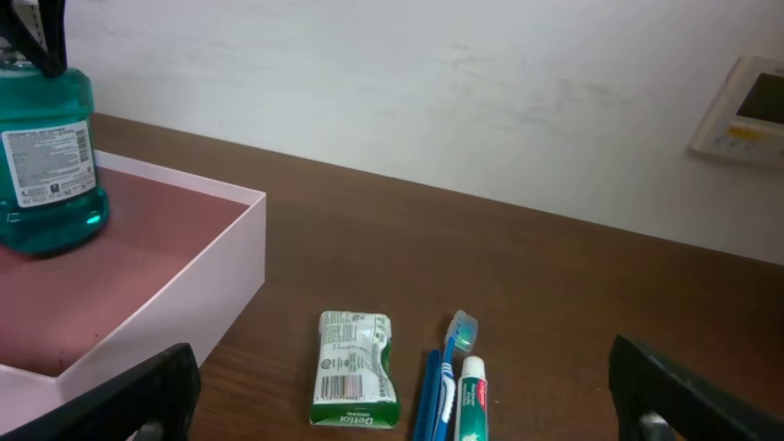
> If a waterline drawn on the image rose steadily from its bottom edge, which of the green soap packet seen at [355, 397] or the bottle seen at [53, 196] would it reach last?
The bottle
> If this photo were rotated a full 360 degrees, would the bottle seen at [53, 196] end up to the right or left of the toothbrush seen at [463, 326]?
Left
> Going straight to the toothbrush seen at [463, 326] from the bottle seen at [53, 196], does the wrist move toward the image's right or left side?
Right
